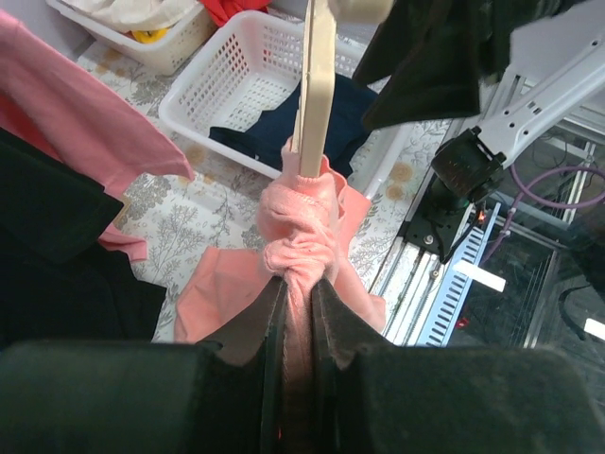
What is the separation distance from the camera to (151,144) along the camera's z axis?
35.8cm

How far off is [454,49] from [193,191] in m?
0.480

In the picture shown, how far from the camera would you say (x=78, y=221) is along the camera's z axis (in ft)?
0.980

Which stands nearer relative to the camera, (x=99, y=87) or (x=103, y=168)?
(x=99, y=87)

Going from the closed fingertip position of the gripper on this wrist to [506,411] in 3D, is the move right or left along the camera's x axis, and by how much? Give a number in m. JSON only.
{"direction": "right", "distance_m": 0.021}

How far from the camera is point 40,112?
0.303 meters

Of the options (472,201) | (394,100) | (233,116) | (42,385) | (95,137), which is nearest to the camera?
(42,385)

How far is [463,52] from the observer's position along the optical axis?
22.3cm

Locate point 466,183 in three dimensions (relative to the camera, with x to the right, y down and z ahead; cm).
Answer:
(20.9, -6.2, 47.1)

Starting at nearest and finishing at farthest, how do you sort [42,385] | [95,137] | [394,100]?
[42,385] < [394,100] < [95,137]

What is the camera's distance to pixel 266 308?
0.328ft

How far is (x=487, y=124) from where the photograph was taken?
45.9 cm

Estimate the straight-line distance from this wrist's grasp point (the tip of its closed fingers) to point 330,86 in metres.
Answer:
0.076

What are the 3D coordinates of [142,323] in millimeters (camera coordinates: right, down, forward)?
(-232, 131, 521)

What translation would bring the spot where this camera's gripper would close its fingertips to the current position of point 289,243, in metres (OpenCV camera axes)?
(-0.002, -0.015, -0.019)

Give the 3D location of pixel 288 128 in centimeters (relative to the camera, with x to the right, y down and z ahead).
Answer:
(-2.7, -17.6, 62.1)

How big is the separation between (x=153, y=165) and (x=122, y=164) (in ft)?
0.125

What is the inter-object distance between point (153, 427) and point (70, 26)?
2.999 ft

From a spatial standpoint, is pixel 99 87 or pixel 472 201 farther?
pixel 472 201

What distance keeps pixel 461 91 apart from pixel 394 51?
0.077m

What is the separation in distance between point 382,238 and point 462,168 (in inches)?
6.46

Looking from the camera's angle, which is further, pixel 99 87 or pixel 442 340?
pixel 442 340

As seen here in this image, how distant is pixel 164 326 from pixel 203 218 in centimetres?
17.5

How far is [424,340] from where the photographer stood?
1.721ft

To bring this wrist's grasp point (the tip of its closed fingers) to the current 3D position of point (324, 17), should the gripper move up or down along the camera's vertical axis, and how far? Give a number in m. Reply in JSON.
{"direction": "up", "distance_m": 0.079}

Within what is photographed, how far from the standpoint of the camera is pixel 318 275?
0.127m

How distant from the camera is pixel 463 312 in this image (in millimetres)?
539
